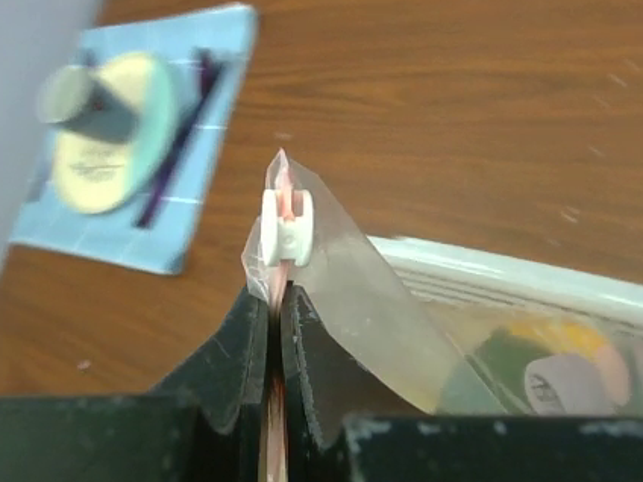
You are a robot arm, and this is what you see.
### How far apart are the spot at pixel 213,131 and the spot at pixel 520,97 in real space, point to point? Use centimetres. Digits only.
31.0

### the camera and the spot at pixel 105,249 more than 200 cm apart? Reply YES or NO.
NO

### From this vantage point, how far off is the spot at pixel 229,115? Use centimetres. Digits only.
61.9

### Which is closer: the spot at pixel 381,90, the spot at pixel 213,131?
spot at pixel 381,90

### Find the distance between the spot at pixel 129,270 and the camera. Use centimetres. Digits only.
63.0

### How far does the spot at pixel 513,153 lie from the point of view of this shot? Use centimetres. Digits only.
45.8

